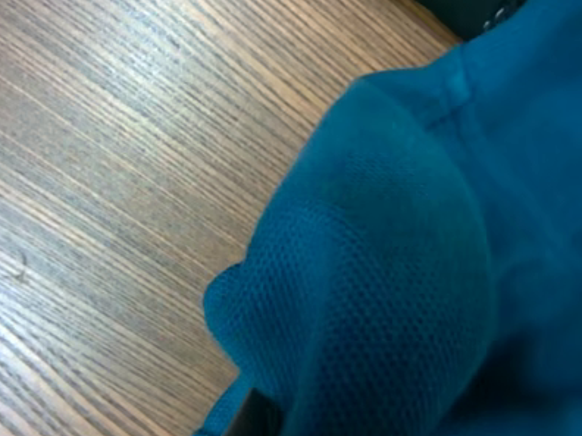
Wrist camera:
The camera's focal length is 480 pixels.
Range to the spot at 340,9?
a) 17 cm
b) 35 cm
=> a
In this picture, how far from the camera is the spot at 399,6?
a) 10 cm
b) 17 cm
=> b
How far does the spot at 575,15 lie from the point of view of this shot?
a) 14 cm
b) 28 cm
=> a
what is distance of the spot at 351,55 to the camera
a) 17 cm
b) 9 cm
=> a
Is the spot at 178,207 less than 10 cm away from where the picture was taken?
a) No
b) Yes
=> a
